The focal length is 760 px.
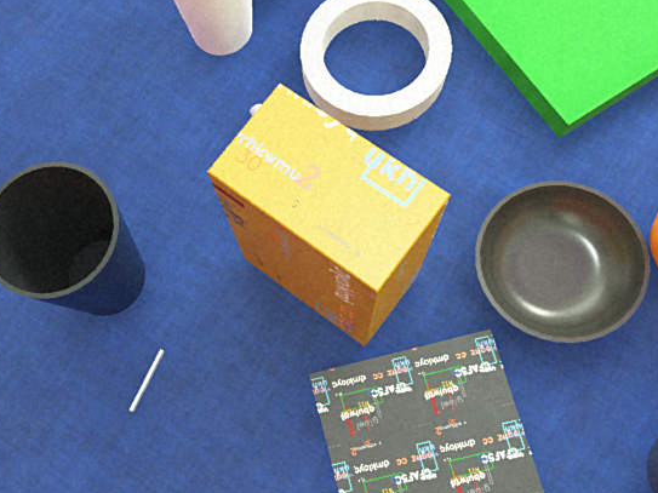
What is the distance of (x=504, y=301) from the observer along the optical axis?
0.506 m

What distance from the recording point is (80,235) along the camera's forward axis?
0.513 m

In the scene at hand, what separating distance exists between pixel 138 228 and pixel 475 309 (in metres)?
0.240

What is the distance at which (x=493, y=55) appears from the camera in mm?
565

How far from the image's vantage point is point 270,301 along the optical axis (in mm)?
520

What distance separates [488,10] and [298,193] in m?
0.288

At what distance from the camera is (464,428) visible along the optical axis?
19.10 inches

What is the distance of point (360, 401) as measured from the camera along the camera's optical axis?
19.30 inches

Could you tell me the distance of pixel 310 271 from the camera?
0.415 m

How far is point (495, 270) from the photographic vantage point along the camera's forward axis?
1.690 feet

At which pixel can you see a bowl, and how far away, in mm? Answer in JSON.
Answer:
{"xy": [562, 262], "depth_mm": 522}

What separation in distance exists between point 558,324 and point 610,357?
0.040m

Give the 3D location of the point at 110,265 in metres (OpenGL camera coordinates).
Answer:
(-0.124, -0.011, -0.423)

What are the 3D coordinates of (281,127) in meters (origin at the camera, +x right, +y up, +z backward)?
(-0.024, 0.059, -0.377)

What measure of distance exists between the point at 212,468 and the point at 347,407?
0.097m

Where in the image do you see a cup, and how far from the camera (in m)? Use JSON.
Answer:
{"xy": [62, 240], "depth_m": 0.502}
